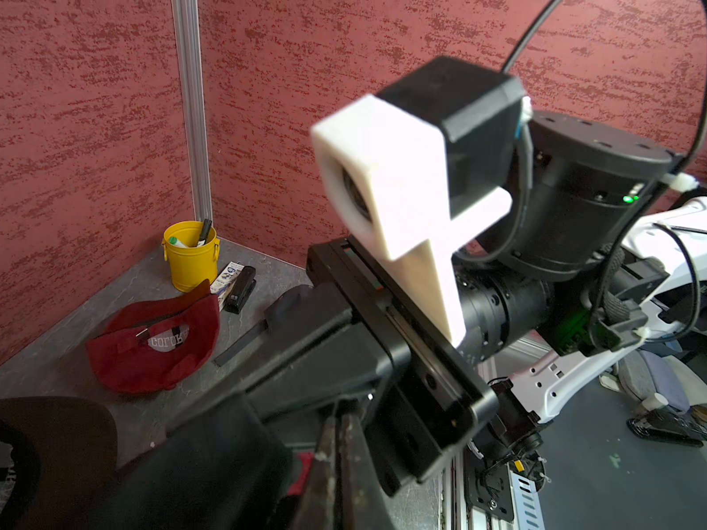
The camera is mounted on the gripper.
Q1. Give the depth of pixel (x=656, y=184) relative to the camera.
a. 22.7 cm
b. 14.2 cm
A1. b

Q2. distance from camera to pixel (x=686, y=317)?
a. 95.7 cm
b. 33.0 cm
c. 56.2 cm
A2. b

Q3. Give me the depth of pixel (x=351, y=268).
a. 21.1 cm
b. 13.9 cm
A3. b

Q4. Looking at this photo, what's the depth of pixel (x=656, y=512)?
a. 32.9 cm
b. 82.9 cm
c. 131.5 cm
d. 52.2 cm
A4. d

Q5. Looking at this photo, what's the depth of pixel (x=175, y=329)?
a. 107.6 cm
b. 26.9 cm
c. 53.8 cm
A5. c

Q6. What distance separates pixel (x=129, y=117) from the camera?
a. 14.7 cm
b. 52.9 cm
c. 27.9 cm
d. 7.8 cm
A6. b

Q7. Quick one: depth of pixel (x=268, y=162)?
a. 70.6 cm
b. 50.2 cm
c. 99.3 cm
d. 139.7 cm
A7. a

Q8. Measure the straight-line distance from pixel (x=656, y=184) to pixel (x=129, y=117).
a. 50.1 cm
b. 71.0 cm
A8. b

